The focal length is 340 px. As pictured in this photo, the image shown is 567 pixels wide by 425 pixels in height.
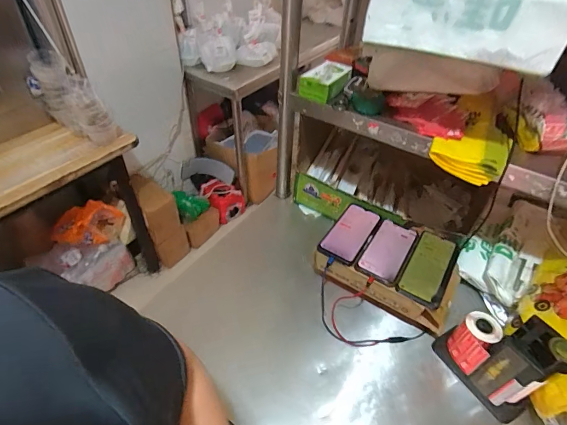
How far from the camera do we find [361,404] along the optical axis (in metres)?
0.557

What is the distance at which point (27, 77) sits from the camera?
1.012m

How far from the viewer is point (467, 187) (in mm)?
861

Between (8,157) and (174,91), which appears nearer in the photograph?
(8,157)

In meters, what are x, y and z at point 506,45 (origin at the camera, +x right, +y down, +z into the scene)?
(0.272, -0.204, 0.435)

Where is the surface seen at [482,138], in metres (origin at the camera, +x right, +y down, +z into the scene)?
(0.319, -0.120, 0.572)

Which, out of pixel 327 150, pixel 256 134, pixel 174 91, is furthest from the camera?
pixel 256 134

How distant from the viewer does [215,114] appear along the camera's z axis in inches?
65.02

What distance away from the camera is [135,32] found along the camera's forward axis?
1.312 m

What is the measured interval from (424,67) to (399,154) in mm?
318

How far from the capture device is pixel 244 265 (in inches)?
34.31

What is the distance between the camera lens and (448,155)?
56.1cm

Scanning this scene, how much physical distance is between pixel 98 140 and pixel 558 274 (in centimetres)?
120.7

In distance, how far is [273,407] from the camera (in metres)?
0.558

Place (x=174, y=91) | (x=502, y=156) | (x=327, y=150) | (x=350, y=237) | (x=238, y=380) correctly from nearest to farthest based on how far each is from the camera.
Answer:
(x=502, y=156) < (x=238, y=380) < (x=350, y=237) < (x=327, y=150) < (x=174, y=91)

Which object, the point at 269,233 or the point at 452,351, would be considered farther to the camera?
the point at 269,233

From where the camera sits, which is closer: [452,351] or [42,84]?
[452,351]

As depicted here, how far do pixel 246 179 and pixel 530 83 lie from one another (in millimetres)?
1266

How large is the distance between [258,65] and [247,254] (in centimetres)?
82.4

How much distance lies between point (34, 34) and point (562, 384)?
1.582 meters

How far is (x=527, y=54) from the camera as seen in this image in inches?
16.79

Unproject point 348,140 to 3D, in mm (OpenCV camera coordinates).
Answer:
(165, -186, 886)

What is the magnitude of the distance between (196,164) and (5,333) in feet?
5.047
